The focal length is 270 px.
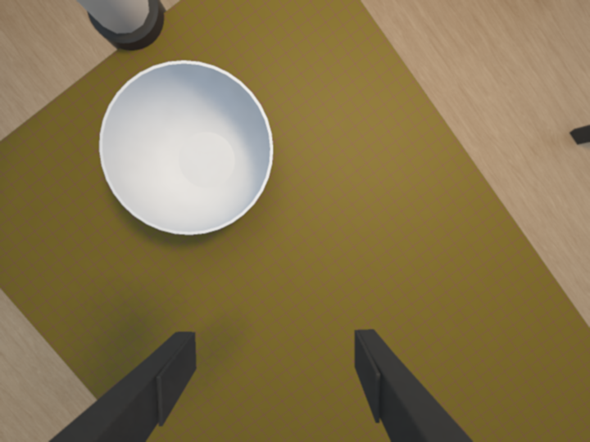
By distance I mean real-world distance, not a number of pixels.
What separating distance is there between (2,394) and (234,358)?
5.826 ft

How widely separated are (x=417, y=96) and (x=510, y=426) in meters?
0.510

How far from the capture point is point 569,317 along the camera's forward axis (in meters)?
0.405

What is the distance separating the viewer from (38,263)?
14.93 inches

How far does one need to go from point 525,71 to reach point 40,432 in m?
2.973

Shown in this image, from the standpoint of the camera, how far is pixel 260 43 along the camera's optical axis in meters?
0.370

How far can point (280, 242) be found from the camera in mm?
387

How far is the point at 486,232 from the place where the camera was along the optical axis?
394 millimetres

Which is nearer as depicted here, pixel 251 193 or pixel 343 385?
pixel 251 193

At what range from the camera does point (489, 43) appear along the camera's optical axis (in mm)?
1304

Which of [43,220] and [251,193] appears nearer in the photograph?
[251,193]

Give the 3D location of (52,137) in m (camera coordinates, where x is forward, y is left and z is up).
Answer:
(0.370, 0.330, 0.113)

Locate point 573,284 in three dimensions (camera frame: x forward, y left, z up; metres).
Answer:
(1.386, -1.415, -0.323)

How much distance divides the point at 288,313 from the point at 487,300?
29.3 cm

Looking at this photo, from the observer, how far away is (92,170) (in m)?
0.374

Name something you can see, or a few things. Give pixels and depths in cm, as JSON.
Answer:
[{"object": "bowl", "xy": [186, 147], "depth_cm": 37.1}]

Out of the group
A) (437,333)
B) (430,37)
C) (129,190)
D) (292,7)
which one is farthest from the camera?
(430,37)

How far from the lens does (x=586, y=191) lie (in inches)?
53.50
